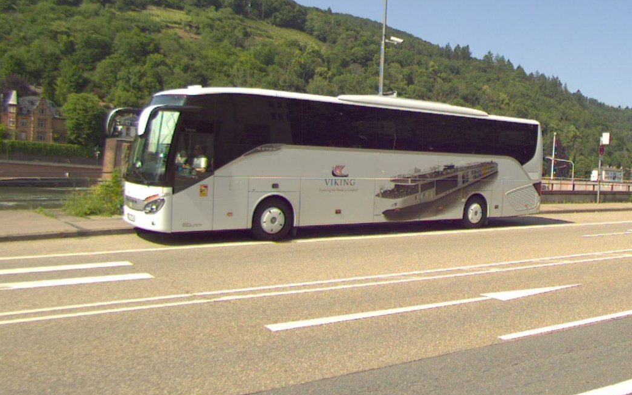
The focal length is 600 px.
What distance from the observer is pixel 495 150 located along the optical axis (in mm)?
18448

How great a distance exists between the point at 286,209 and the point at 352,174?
2.07 metres

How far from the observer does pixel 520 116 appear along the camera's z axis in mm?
19237

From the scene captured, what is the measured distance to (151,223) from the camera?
44.3ft

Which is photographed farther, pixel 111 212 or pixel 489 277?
pixel 111 212

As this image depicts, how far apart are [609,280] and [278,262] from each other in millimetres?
5277

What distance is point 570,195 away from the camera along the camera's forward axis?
30059mm

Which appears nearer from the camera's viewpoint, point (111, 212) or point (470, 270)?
point (470, 270)

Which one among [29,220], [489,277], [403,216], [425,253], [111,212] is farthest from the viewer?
[403,216]

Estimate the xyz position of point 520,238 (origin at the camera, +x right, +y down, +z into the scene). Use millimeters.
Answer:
(4935, 967, 13931)

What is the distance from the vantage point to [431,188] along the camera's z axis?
17365mm

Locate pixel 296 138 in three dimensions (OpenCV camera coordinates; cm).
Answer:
(-44, -140, 1509)

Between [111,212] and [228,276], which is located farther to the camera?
[111,212]

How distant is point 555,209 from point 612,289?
59.0 feet

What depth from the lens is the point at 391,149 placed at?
16.4 meters

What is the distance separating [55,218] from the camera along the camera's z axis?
15.5 meters

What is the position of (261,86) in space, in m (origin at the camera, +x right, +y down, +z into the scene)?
(-1.23, -2.51, 14.45)

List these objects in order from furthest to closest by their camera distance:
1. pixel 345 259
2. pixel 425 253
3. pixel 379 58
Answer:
pixel 379 58 > pixel 425 253 > pixel 345 259

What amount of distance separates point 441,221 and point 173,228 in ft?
26.1

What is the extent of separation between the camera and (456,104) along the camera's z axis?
698 inches

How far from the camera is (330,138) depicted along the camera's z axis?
1564cm

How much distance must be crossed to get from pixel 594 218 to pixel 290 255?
1436 cm

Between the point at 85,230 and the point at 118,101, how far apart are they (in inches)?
118
